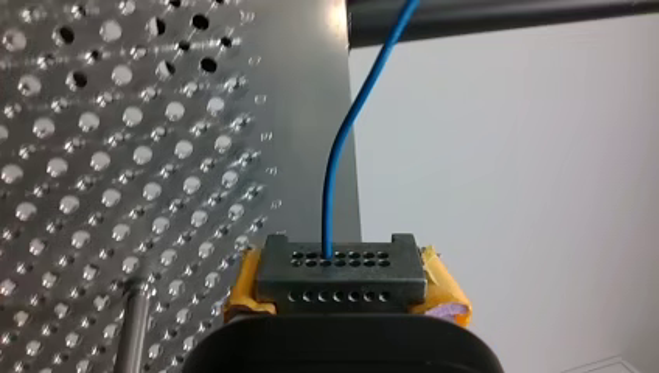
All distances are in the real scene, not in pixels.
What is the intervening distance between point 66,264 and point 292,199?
12.4 centimetres

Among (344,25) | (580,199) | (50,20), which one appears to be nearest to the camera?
(50,20)

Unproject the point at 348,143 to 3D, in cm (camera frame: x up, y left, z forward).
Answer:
(3.2, -1.0, 26.4)

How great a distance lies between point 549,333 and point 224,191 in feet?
4.266

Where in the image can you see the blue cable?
(328,184)

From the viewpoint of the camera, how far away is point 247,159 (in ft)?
0.830

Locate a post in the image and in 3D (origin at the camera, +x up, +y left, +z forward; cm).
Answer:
(134, 327), at (-6.3, 9.7, 23.1)

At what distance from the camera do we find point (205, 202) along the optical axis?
255 millimetres

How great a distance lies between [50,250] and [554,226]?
3.732ft

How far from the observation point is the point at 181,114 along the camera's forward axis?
0.235 meters

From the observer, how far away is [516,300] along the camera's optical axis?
1.227 m

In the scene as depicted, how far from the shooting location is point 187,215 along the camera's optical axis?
0.255 m

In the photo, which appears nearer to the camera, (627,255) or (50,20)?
(50,20)

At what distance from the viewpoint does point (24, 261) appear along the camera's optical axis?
0.241 m

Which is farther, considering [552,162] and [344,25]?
[552,162]

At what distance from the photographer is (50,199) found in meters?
0.234

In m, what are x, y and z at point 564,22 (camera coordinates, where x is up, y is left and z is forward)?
(0.115, -0.151, 0.305)

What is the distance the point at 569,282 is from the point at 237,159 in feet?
4.063

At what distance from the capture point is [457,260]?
1.106 m
